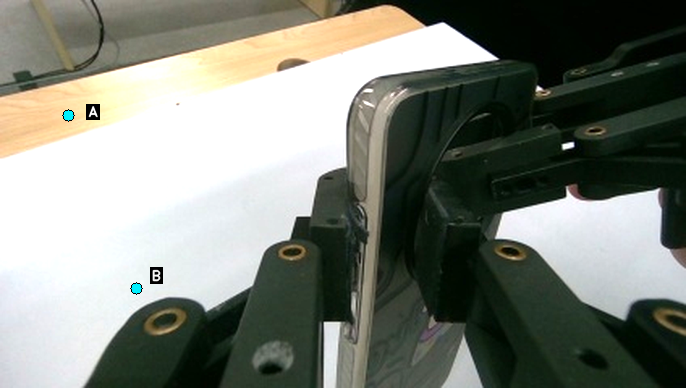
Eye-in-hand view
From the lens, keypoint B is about 0.22 m away.
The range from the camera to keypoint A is 0.32 m.
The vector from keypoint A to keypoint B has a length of 0.21 m.
